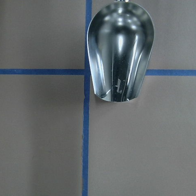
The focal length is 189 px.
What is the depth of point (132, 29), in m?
0.28
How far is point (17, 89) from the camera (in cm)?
33.3
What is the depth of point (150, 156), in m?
0.32
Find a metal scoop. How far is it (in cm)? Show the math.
Location: (119, 53)
Edges: (87, 51), (151, 51)
Span in pixels = 151 - 87 = 64 px
Real span ≈ 9.3 cm
Distance = focal length × real span / span in pixels = 189 × 9.3 / 64 = 27.5 cm
